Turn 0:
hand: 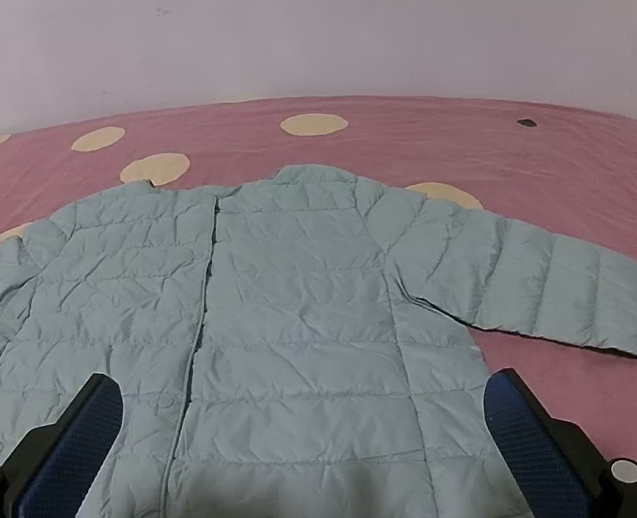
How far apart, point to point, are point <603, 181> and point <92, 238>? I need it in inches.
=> 26.3
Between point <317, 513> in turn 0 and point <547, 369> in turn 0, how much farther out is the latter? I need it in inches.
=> 3.7
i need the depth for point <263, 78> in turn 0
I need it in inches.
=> 31.9
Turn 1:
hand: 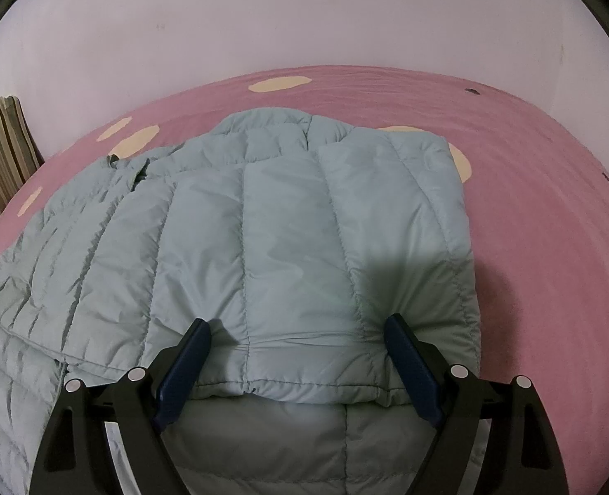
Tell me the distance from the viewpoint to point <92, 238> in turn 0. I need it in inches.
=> 17.6
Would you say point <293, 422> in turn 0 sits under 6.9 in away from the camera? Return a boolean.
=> False
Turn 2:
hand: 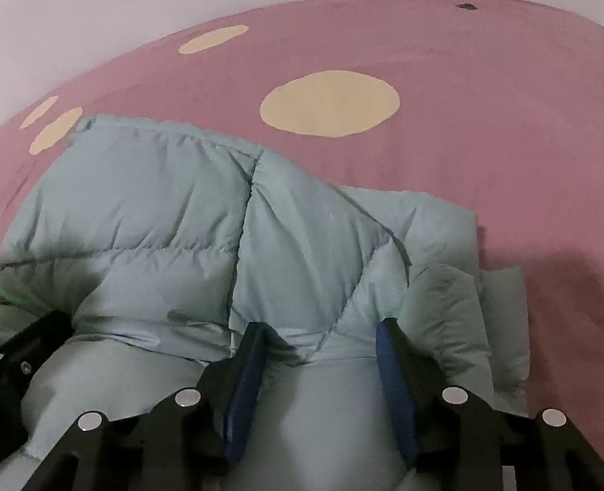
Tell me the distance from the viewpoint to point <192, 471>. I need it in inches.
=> 2.2
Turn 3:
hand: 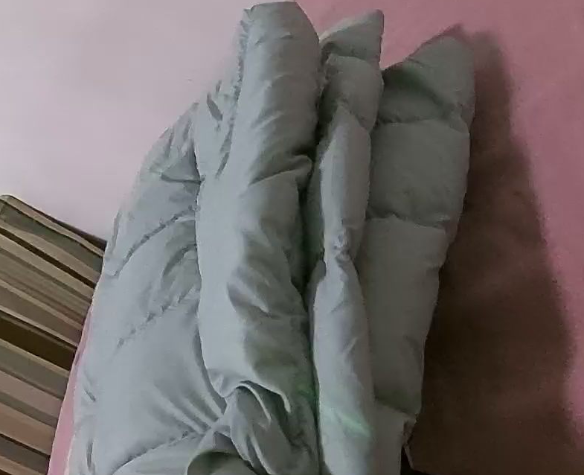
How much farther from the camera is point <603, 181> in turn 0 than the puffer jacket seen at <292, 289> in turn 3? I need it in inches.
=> 17.4
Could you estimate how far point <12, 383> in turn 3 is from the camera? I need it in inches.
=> 35.5
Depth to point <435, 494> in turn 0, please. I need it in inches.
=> 8.7
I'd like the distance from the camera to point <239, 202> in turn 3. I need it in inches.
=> 5.1
